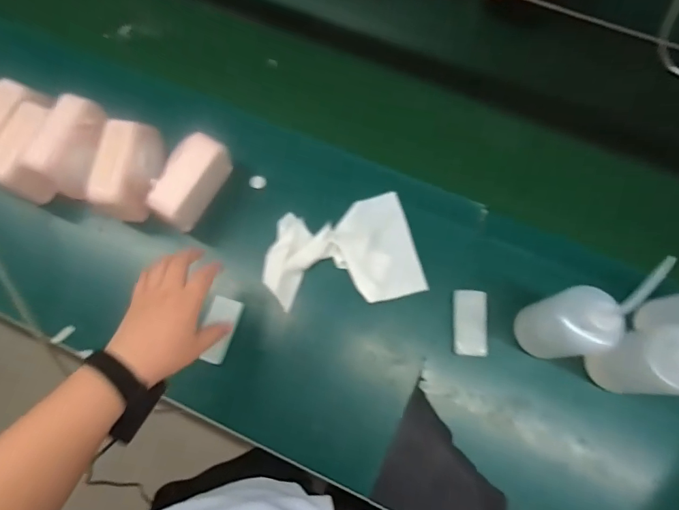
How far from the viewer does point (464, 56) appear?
0.80 m

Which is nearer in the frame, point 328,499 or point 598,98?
point 328,499

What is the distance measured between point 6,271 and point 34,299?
5.1 cm

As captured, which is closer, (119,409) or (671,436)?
(119,409)

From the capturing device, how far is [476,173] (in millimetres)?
720

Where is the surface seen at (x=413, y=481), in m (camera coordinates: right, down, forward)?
(0.097, 0.296, 0.591)

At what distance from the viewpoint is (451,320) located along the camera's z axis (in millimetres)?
633

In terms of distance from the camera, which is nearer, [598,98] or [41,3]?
[598,98]

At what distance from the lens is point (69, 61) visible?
115.1 centimetres

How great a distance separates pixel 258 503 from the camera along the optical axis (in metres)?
0.39

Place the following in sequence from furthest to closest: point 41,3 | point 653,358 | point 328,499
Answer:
point 41,3, point 653,358, point 328,499

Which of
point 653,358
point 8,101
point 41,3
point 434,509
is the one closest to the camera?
point 653,358

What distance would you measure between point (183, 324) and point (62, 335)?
1.008 ft

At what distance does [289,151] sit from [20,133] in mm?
373

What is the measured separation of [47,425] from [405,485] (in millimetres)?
423

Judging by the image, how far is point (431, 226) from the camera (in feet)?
2.25

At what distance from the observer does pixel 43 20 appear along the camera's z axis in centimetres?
107.5

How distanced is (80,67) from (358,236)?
0.99m

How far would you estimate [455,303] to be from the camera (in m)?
0.64

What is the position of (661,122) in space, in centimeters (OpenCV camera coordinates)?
(41.2, -17.0, 57.9)

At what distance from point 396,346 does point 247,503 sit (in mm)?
309

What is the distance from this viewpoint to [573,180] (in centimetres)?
65.2

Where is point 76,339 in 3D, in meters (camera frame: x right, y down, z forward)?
(-0.387, 0.125, 0.664)
